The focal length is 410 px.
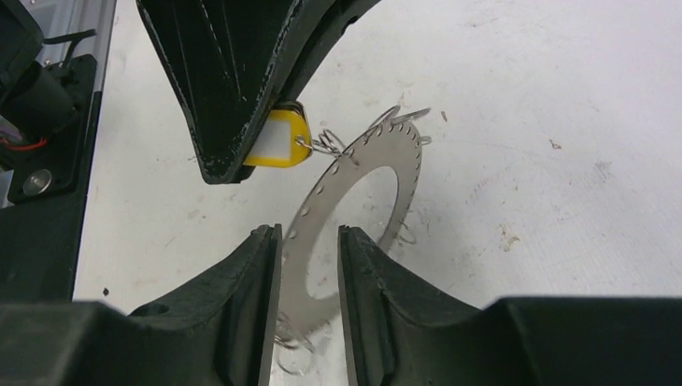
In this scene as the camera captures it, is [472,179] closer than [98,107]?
Yes

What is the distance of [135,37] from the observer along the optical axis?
49.3cm

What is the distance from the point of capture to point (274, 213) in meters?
0.340

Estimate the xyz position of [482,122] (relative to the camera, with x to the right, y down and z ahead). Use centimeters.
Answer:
(12.3, -6.1, 35.9)

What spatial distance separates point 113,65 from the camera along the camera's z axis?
47.2 cm

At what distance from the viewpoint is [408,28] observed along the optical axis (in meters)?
0.431

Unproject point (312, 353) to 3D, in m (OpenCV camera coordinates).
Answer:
(-0.020, 0.111, 0.281)

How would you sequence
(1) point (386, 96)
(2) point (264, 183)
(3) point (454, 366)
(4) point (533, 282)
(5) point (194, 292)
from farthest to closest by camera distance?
(1) point (386, 96), (2) point (264, 183), (4) point (533, 282), (5) point (194, 292), (3) point (454, 366)

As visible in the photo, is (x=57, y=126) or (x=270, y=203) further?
(x=57, y=126)

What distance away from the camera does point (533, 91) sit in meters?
0.369

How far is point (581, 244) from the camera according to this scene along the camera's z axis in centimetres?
29.6

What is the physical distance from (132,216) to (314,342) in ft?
0.669

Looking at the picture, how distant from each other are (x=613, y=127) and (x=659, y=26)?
0.437ft

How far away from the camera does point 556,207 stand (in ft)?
1.024

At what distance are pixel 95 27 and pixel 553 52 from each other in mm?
548

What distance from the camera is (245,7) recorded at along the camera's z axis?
0.441ft

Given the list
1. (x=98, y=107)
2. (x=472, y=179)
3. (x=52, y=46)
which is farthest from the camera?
(x=52, y=46)

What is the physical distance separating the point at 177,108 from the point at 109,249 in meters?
0.160

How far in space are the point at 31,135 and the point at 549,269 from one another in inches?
19.34

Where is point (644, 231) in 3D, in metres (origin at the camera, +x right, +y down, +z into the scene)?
(0.212, 0.027, 0.295)

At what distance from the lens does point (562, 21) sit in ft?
1.334

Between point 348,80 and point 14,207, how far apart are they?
0.353 metres

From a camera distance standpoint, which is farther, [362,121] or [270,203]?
[362,121]
